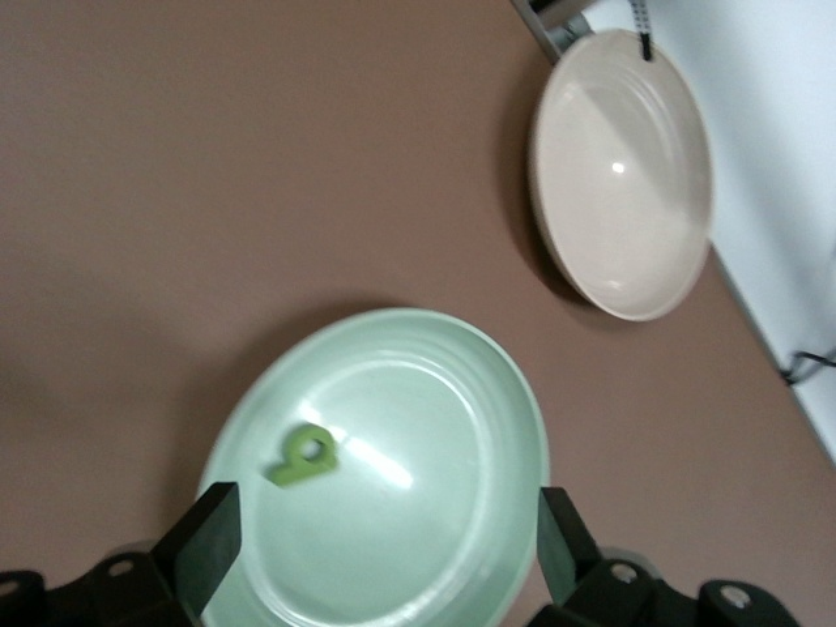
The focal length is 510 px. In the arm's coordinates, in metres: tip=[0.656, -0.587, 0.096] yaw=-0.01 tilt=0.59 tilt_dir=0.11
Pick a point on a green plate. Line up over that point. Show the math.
Green plate: pixel (384, 453)
Where the gripper would land: (293, 448)
Gap right in the picture ≈ 0.052 m
Gap up in the picture ≈ -0.013 m
Picture right, in the arm's axes = (cos(yaw), sin(yaw)) = (cos(-0.01), sin(-0.01)) = (1.000, -0.010)
Picture up, in the arm's axes = (-sin(yaw), cos(yaw)) = (0.010, 1.000)
Move = gap right × picture right + gap up × picture up = 0.052 × (1.000, -0.010) + (-0.013) × (0.010, 1.000) = (0.052, -0.014) m
New position = tip + move = (0.656, -0.587) + (0.052, -0.014) = (0.708, -0.601) m
Length of the move = √(0.052² + (-0.014)²) = 0.054 m
Lined up before the move (within 0.02 m)? 0.054 ≥ 0.02, so no
